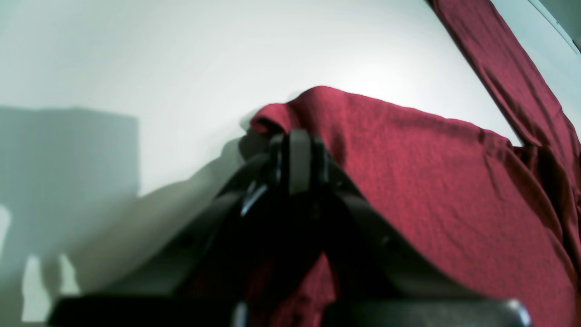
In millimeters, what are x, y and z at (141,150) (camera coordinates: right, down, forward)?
(-71, -7, 114)

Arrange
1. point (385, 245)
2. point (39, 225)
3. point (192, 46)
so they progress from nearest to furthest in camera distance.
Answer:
point (385, 245), point (39, 225), point (192, 46)

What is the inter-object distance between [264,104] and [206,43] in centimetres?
4.7

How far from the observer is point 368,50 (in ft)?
0.65

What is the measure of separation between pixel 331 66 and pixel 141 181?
0.14 meters

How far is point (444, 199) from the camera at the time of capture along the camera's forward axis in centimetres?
17.7

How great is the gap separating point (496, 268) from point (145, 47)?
0.27 meters

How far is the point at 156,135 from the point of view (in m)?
0.12

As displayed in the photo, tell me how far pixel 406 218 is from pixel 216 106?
0.440 feet

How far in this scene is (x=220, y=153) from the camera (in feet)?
0.42

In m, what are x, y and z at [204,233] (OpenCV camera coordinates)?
(-0.024, 0.018, 0.064)

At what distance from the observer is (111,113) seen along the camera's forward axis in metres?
0.11

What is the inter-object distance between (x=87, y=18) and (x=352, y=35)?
0.17m

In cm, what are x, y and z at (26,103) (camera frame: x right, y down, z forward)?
(-11.2, -2.6, 10.1)

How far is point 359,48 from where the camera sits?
0.19 meters

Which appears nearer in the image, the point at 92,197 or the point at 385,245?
the point at 385,245

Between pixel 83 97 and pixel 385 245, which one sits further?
pixel 83 97

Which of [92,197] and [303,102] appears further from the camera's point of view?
[303,102]

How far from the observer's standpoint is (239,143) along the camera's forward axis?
0.13 m

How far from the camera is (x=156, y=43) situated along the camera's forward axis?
0.13m

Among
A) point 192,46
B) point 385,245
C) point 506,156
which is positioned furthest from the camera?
point 506,156

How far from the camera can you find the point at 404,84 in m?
0.21

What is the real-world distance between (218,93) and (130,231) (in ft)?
0.26
